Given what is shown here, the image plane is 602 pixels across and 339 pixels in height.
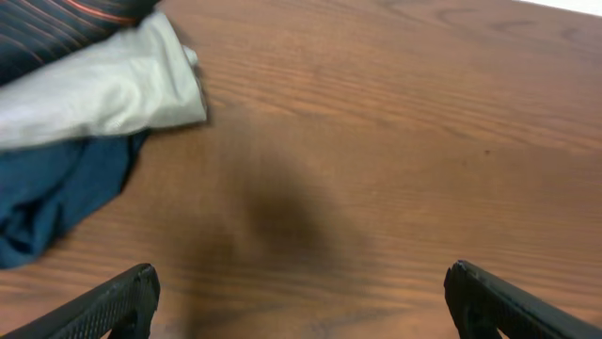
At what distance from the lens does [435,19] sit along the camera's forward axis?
1.527 feet

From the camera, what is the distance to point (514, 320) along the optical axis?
67 millimetres

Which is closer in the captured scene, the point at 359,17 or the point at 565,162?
the point at 565,162

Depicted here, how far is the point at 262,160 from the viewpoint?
0.927ft

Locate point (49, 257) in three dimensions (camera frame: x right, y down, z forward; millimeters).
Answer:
(-178, 61, 211)

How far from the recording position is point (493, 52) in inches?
17.54

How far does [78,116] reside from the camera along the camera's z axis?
0.654 ft

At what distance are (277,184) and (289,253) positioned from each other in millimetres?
63

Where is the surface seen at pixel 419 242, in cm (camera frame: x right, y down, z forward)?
(10.1, 6.3, 26.5)

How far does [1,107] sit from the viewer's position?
185 mm

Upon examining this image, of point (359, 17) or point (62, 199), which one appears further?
point (359, 17)

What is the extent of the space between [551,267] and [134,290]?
0.336 m

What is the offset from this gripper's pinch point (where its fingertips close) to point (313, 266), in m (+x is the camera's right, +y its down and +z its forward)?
(0.009, 0.042, 0.144)

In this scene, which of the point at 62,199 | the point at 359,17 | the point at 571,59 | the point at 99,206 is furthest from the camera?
the point at 571,59

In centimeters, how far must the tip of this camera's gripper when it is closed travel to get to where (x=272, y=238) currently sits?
15.3

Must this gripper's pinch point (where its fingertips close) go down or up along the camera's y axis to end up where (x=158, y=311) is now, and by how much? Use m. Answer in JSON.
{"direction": "down", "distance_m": 0.062}

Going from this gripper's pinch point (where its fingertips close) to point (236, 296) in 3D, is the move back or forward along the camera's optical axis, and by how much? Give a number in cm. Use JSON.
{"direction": "forward", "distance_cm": 12.4}

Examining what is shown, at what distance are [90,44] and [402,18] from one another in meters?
0.401

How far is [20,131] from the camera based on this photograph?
0.603 feet

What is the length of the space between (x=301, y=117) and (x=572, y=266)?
29.0cm

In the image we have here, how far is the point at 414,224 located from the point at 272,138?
6.05 inches

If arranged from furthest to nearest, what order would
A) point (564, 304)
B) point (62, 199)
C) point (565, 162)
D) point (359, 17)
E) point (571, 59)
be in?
point (571, 59) → point (359, 17) → point (565, 162) → point (564, 304) → point (62, 199)

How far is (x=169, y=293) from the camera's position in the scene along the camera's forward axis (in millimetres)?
212

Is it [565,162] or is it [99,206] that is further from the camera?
[565,162]

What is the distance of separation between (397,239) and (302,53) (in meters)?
0.243

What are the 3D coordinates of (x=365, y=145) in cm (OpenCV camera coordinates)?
(6.3, -2.5, 31.2)

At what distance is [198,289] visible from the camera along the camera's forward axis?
0.217m
